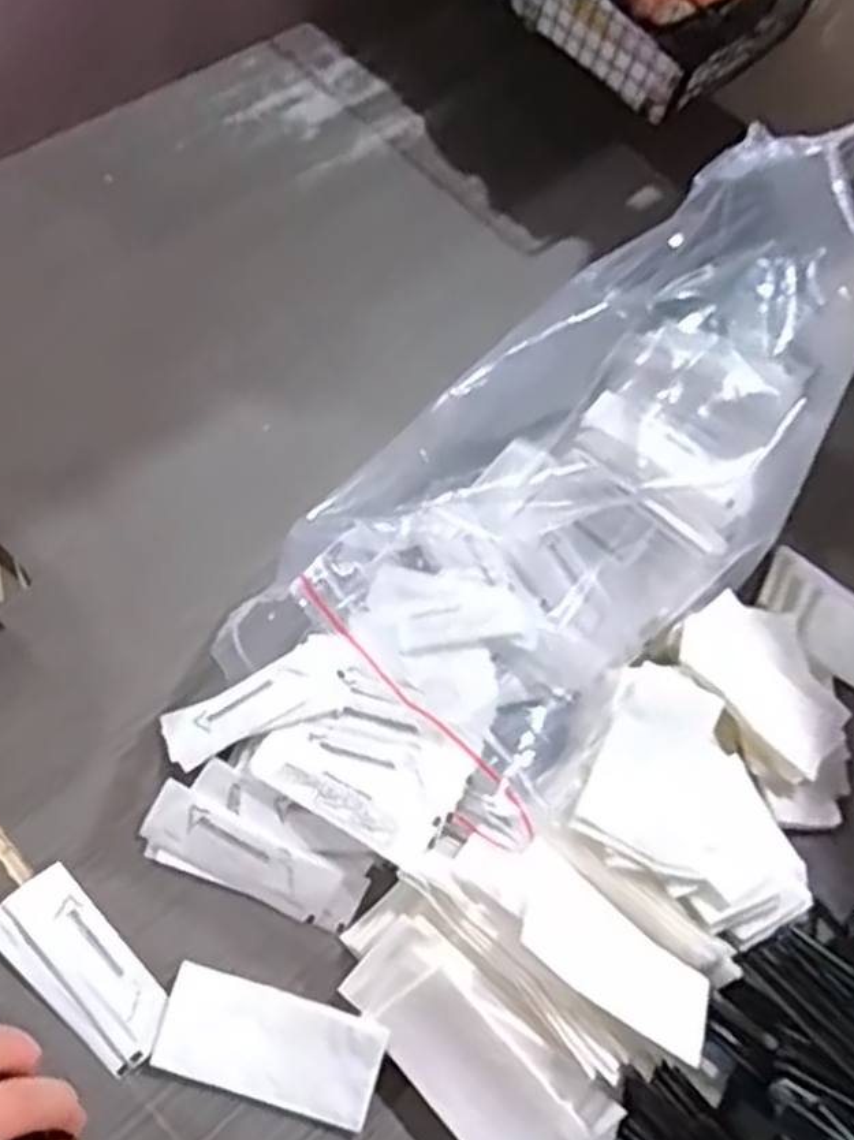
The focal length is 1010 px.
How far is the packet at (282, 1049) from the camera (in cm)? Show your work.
Opposite edges: (163, 1012), (377, 1081)
Real size ≈ 10.0 cm
Size in pixels = √((377 − 163)² + (1081 − 1012)²) = 225 px
Depth = focal length × real size ÷ size in pixels = 1010 × 10.0 ÷ 225 = 44.9 cm
